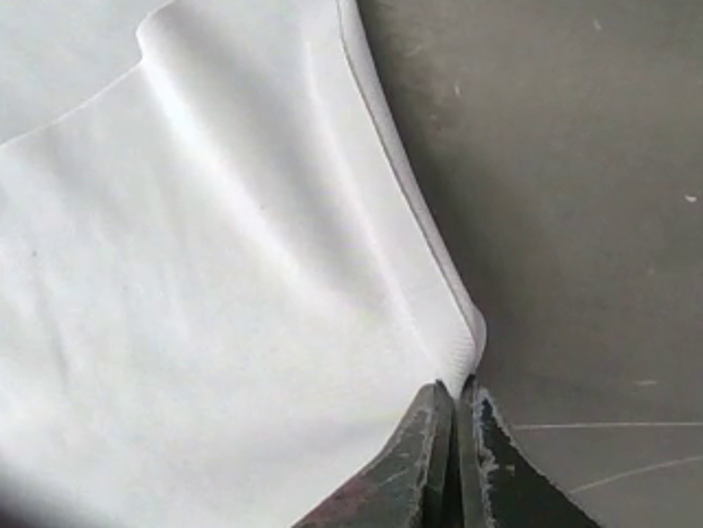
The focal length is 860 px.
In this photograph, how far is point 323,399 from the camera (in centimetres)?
16.9

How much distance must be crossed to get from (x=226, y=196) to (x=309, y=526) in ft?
0.294

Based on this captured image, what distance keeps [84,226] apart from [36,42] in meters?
0.035

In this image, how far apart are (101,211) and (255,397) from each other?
0.046 meters

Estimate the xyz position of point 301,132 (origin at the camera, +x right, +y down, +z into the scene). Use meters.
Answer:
(-0.009, -0.024, 0.164)

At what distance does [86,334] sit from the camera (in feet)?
0.579

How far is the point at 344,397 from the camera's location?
0.168 m

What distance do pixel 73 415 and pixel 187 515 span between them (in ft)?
0.099

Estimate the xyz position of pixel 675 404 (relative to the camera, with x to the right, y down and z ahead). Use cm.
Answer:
(6.4, 2.8, 16.2)

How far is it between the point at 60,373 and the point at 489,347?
0.085 meters

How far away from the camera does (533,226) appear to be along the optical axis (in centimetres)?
16.2

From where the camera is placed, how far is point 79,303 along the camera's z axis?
0.577ft

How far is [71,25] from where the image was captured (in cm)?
17.0

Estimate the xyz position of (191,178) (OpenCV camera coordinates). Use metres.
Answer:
(-0.029, -0.016, 0.168)

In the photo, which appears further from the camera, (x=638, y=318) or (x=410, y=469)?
(x=638, y=318)

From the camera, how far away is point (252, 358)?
0.560 ft

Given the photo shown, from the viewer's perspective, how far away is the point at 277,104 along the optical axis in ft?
0.537

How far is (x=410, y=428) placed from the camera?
119 millimetres

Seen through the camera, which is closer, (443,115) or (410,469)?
(410,469)

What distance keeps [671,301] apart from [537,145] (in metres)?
0.040
